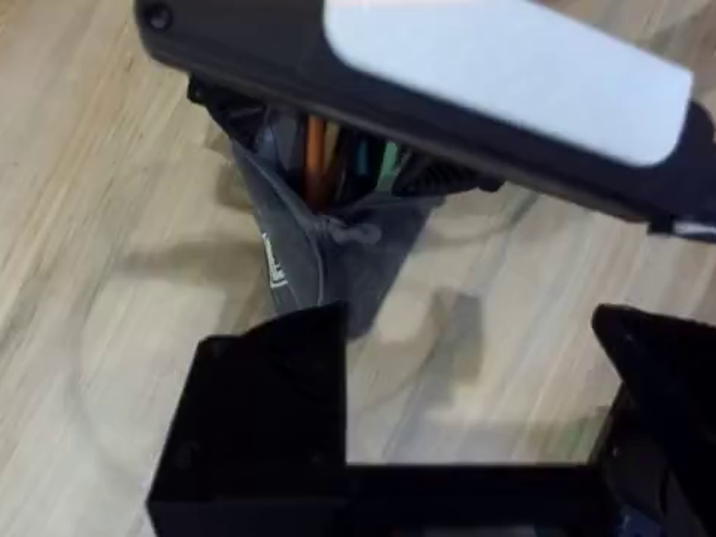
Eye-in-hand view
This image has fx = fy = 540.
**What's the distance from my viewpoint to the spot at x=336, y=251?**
About 35.7 cm

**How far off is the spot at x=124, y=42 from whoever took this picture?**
About 37.7 cm

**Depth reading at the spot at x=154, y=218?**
About 37.6 cm

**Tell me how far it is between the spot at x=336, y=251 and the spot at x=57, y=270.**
About 19.0 cm

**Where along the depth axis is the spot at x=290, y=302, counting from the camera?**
About 36.0 cm

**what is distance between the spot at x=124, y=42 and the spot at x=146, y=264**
About 15.6 cm

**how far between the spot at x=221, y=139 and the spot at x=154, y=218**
About 7.3 cm

